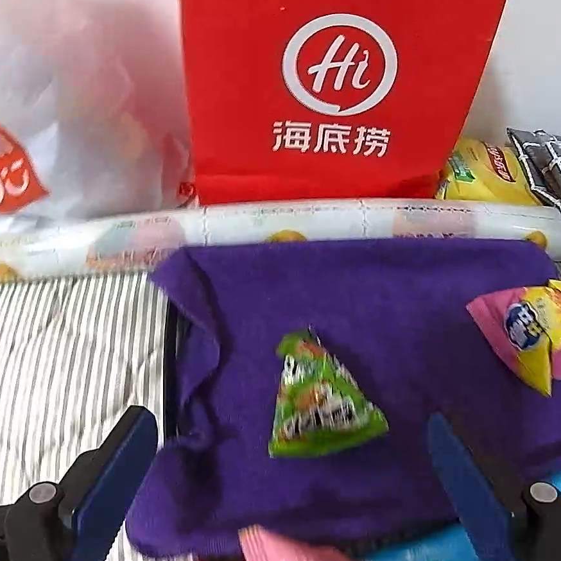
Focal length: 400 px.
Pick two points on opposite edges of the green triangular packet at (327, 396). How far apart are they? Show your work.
Real size ~ 5.5 cm
Endpoints: (277, 392), (370, 401)
Apparent size = sqrt((370 - 277)**2 + (401 - 392)**2) = 93 px
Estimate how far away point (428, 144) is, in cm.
30.1
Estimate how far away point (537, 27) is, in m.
0.302
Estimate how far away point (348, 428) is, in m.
0.219
